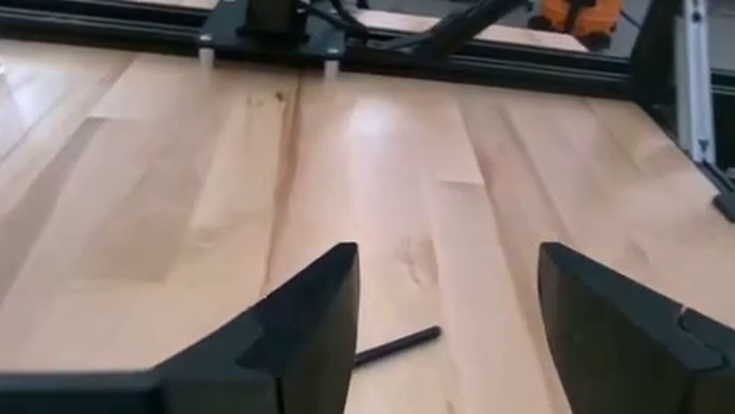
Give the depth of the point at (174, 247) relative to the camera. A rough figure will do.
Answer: 12 inches, roughly.
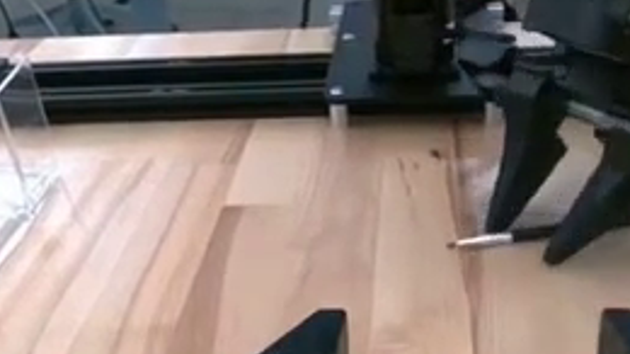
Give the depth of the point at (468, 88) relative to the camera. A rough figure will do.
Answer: 21 inches, roughly.
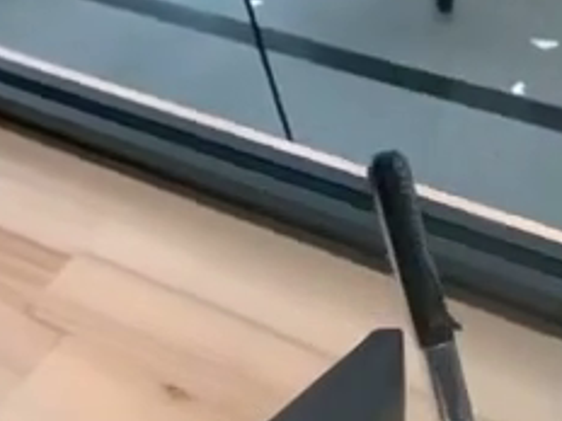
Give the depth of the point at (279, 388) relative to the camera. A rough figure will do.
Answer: 9 inches, roughly.
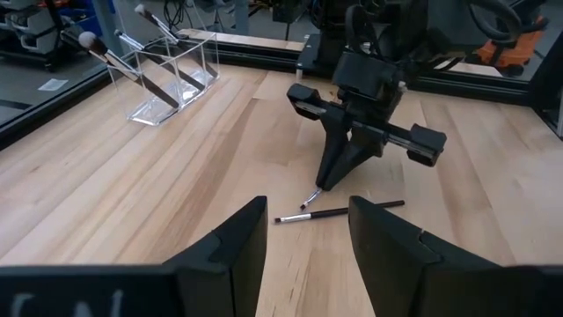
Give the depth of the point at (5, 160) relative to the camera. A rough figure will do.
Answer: 13 inches, roughly.
